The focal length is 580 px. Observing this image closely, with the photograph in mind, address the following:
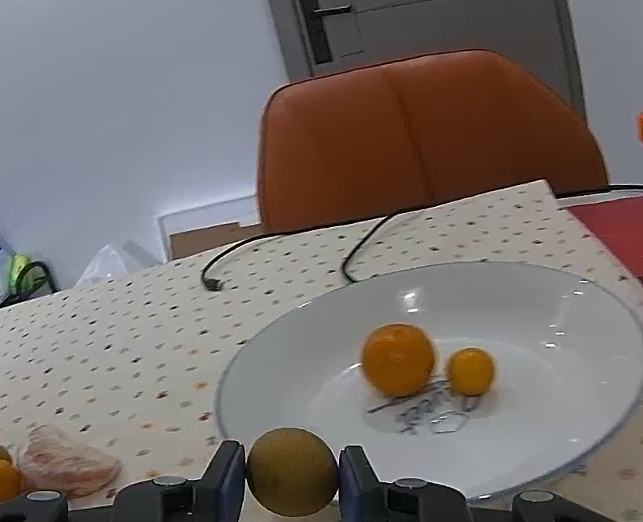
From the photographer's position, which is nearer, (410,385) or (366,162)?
(410,385)

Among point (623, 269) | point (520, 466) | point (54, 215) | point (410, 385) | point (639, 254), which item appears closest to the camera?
point (520, 466)

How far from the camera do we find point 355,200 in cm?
71.4

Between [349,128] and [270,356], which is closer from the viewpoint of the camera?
[270,356]

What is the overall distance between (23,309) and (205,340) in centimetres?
33.5

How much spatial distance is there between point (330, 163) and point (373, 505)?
2.079ft

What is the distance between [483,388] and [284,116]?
510mm

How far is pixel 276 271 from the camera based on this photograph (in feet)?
1.745

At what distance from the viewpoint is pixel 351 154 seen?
72.6 cm

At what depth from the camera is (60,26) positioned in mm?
1678

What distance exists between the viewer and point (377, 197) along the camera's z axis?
0.732 meters

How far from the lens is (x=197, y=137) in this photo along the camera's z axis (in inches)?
70.69

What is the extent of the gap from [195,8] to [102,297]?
53.61 inches

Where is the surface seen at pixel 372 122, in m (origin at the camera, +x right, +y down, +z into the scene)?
(0.067, -0.181, 0.747)

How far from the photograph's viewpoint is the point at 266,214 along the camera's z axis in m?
0.667

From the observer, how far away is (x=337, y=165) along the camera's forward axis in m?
0.712

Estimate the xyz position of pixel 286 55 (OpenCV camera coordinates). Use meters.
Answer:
(-0.100, -0.622, 1.679)

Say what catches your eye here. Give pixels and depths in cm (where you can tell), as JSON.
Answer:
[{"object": "round yellow-green fruit", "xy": [291, 466], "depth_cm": 12.8}, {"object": "white plate", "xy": [576, 426]}, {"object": "small orange fruit", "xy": [471, 369], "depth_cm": 27.7}]
